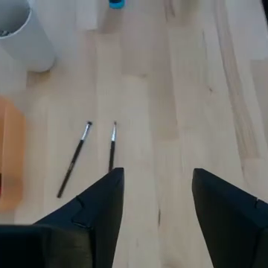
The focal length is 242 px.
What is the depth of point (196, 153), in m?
0.398
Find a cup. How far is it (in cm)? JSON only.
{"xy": [17, 33], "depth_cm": 35.0}
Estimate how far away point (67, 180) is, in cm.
40.6
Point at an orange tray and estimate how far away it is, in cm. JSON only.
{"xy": [6, 159], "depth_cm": 36.6}
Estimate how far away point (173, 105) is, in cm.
42.5
